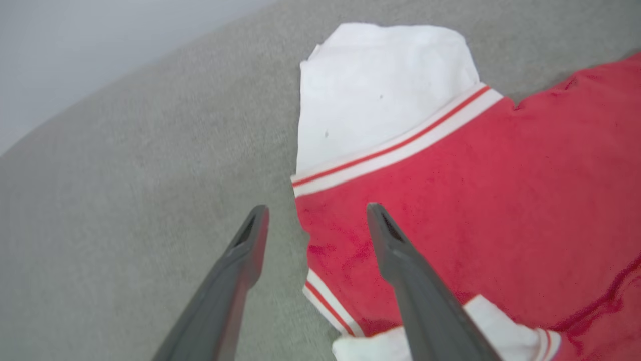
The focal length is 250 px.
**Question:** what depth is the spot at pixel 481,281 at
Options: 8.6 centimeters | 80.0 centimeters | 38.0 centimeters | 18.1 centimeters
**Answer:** 18.1 centimeters

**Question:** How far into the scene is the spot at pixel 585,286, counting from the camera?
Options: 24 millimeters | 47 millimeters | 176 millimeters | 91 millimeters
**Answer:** 176 millimeters

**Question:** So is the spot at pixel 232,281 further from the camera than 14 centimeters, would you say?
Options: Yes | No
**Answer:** No

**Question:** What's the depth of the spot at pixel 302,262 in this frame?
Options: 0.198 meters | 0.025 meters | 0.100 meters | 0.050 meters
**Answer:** 0.198 meters

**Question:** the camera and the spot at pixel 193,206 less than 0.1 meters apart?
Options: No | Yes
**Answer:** No

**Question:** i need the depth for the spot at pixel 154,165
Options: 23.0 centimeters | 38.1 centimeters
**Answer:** 23.0 centimeters

